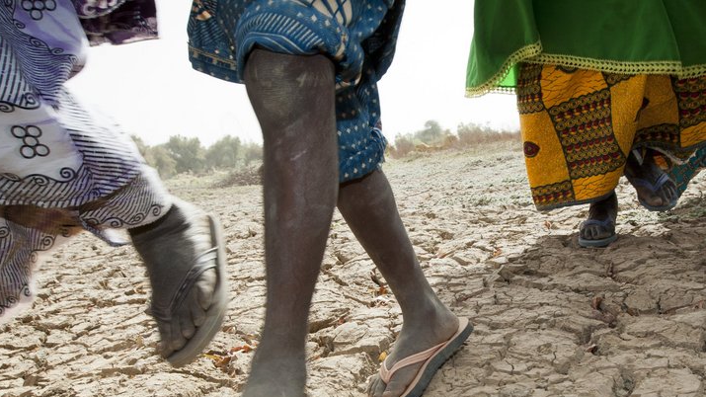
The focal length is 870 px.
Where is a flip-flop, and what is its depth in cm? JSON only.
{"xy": [216, 303], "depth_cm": 110.4}
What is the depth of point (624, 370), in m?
1.166
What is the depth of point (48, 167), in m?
1.097
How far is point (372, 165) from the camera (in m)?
1.134
